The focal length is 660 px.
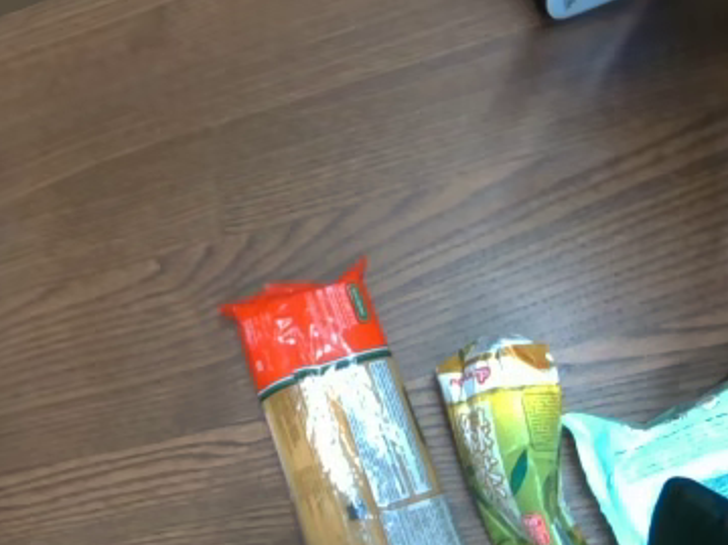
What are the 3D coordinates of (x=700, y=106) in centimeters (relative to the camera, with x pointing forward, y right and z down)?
(42.9, 20.6, -10.2)

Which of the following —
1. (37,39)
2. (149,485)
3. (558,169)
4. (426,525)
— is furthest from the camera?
(37,39)

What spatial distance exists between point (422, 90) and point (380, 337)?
0.593ft

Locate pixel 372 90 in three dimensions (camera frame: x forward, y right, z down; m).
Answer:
(0.462, 0.005, -0.127)

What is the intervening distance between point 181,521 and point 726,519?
0.370 m

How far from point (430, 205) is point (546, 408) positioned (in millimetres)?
152

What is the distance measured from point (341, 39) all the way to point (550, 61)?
14.4 cm

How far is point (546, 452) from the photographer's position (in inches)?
13.12

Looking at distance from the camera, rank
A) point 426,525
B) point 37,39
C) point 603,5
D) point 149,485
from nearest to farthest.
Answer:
point 426,525
point 149,485
point 603,5
point 37,39

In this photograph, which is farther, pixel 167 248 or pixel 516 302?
pixel 167 248

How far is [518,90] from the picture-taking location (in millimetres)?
448

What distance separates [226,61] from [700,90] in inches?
12.55

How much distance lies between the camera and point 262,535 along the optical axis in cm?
38.3

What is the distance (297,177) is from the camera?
450mm

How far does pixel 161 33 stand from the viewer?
1.650 ft

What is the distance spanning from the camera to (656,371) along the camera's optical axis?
385mm

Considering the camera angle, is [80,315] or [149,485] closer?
[149,485]

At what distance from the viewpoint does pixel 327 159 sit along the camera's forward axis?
17.77 inches

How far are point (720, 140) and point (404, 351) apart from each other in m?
0.229

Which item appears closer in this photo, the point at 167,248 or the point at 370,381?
the point at 370,381

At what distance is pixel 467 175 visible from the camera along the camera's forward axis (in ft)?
1.425

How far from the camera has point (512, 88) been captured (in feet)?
1.473

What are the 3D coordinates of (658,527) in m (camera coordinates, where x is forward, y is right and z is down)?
(0.091, 0.039, 0.034)
